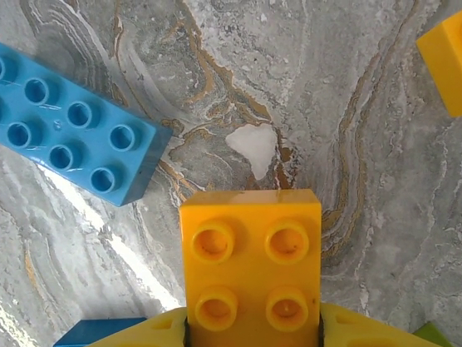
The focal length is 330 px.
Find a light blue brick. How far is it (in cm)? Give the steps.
Position in the image: (66, 125)
Endpoints: (42, 165), (82, 87)
Size in the image = sqrt((82 - 42)^2 + (165 - 87)^2) = 88 px
Real size: about 3.1 cm
Depth = focal length * real size / size in the image = 330 * 3.1 / 88 = 11.6 cm
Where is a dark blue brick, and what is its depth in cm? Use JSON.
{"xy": [95, 333], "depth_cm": 13.3}
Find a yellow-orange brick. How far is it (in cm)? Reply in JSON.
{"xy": [250, 283], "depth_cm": 7.6}
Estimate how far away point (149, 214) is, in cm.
13.5
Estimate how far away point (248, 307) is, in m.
0.077
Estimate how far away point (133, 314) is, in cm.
14.2
